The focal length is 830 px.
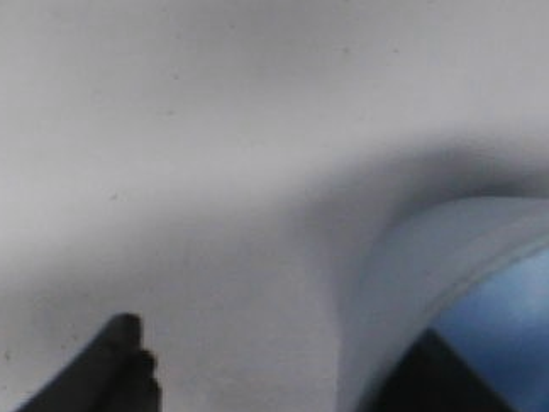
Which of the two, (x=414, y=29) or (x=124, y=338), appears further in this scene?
(x=414, y=29)

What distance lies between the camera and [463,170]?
17.6 centimetres

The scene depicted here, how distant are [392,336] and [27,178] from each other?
3.19 inches

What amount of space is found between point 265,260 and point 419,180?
0.037m

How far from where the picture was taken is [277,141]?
173 mm

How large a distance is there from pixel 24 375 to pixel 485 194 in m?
0.105

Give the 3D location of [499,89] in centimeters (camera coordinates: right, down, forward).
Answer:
(4.7, -2.5, 17.4)

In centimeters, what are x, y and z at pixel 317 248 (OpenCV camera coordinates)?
(0.9, 0.9, 17.7)

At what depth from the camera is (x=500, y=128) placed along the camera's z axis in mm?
175

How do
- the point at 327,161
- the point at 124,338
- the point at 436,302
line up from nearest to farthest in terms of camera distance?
the point at 124,338
the point at 436,302
the point at 327,161

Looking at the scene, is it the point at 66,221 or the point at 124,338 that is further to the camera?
the point at 66,221

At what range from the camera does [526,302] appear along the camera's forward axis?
17.9 centimetres

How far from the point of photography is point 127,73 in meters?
0.170

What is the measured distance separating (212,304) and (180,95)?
0.045 metres

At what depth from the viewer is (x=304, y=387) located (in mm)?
181

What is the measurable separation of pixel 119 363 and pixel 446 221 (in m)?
0.085

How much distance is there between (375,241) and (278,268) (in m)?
0.021

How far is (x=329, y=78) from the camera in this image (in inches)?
6.77

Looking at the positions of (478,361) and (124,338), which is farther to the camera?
(478,361)

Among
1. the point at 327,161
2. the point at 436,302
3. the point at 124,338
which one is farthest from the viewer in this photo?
the point at 327,161

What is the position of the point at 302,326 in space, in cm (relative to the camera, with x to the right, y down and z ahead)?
(0.6, 2.6, 17.9)

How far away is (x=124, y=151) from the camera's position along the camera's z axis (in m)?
0.172

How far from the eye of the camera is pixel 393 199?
0.176m
